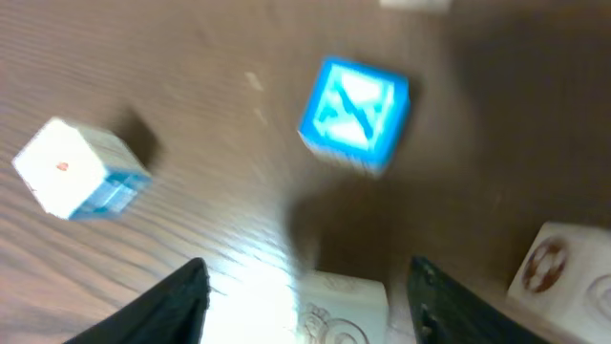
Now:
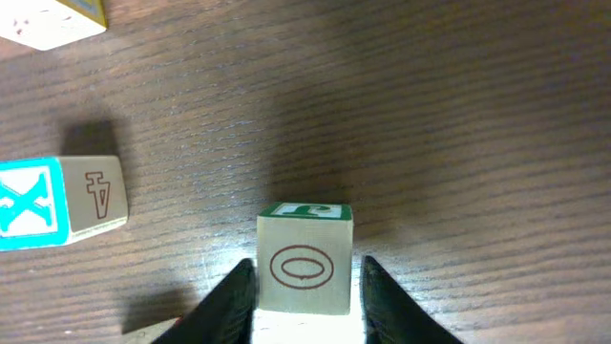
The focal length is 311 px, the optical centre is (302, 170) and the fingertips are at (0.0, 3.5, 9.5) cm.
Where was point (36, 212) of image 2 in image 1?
[362, 127]
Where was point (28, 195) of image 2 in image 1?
[361, 104]
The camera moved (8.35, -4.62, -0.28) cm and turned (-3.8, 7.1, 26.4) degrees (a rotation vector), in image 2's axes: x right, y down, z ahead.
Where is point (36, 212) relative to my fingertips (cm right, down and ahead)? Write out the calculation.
Same point in image 1: (362, 127)
Lens distortion: small
Corrected for the turn = (362, 127) rotated by (3.8, -7.1, -26.4) degrees = (295, 93)
Disparity in x = 295 - 36 = 259 px
Pixels from centre = 295 - 302 = -7 px
Depth = (focal length * move right - pixels from centre * move ahead) / disparity = (311 * 8.35 - (-7) * (-0.28)) / 259 = (2596.85 - 1.96) / 259 = 2594.89 / 259 = 10.0 cm
Right of the camera ≈ -8.7 cm
Down from the camera ≈ 1.4 cm
From the fingertips = (right, down, depth) - fingertips = (-8.7, 1.4, 10.0) - (0.0, 3.5, 9.5) = (-8.7, -2.1, 0.5) cm
Between the fingers? no
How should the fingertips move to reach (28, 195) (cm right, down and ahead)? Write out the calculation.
Same point in image 1: (361, 104)
Lens distortion: small
Corrected for the turn = (361, 104) rotated by (3.8, -7.1, -26.4) degrees = (284, 73)
Disparity in x = 284 - 28 = 256 px
Pixels from centre = 284 - 302 = -18 px
Depth = (focal length * move right - pixels from centre * move ahead) / disparity = (311 * 8.35 - (-18) * (-0.28)) / 256 = (2596.85 - 5.04) / 256 = 2591.81 / 256 = 10.1 cm
Right of the camera = (x - centre x) * depth / focal length = (28 - 302) * 10.1 / 311 = -8.9 cm
Down from the camera = (y - centre y) * depth / focal length = (195 - 170) * 10.1 / 311 = 0.8 cm
From the fingertips = (right, down, depth) - fingertips = (-8.9, 0.8, 10.1) - (0.0, 3.5, 9.5) = (-8.9, -2.7, 0.6) cm
Between the fingers? no
